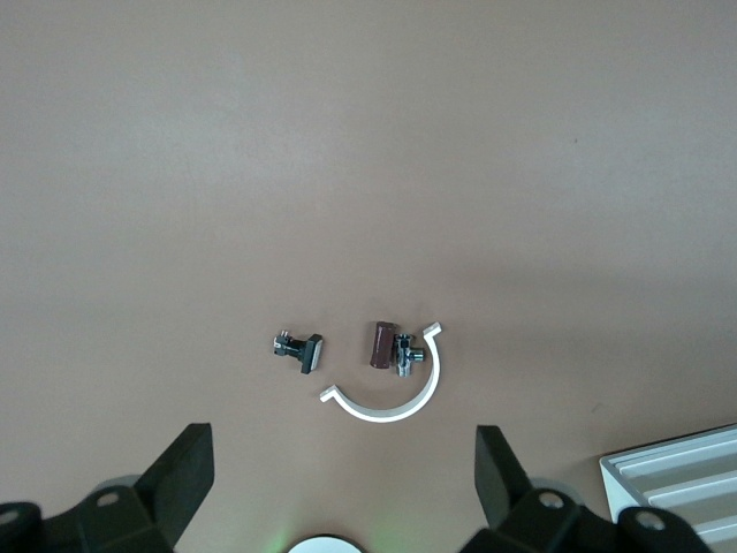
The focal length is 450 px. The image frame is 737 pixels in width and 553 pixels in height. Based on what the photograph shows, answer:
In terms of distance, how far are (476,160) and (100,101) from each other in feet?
1.646

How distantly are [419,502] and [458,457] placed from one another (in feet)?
0.316

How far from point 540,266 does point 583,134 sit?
0.599 ft

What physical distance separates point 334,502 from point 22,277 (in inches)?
22.16

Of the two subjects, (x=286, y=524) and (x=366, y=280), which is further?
(x=286, y=524)

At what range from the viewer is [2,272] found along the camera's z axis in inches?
24.61

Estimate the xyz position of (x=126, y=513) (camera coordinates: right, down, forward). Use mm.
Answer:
(-58, 54, 104)

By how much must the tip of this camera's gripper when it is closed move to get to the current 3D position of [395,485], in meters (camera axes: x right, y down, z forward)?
(0.046, 0.251, 0.518)

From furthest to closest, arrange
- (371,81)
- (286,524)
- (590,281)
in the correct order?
1. (286,524)
2. (590,281)
3. (371,81)

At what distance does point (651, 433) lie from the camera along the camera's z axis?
0.663 metres

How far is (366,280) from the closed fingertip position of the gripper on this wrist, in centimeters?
46.4

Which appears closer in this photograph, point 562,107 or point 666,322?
point 562,107

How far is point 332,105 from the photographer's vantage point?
1.909 ft

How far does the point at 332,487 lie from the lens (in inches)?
26.91

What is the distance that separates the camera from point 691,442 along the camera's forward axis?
647 millimetres

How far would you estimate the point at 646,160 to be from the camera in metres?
0.591

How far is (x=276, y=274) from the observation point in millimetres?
624

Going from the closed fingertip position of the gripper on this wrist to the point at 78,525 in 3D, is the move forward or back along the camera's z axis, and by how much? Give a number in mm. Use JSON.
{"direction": "back", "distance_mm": 64}

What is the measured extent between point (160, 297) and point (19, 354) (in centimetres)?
23.2

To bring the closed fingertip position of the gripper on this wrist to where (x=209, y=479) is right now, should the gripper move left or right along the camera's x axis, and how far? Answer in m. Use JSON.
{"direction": "left", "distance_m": 0.045}

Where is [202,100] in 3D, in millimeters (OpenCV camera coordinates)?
(-223, -237, 582)

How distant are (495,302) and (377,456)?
0.292 m

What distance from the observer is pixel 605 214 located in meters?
0.605

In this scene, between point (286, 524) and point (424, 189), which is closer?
point (424, 189)

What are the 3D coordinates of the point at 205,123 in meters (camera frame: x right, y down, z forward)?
(-0.220, -0.208, 0.587)

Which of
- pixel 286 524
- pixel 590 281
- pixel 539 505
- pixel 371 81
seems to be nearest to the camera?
pixel 539 505

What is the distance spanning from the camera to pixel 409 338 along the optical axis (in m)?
0.627
